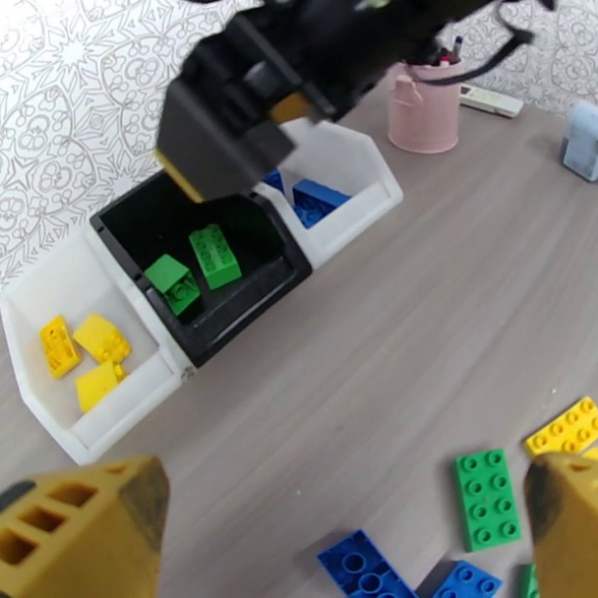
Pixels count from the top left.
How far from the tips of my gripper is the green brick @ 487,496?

166 mm

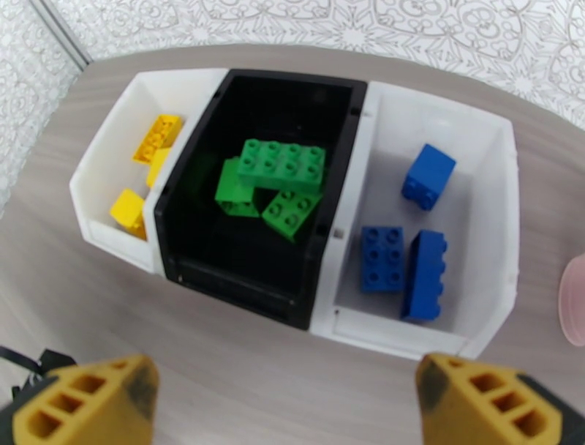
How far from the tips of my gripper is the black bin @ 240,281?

119 mm

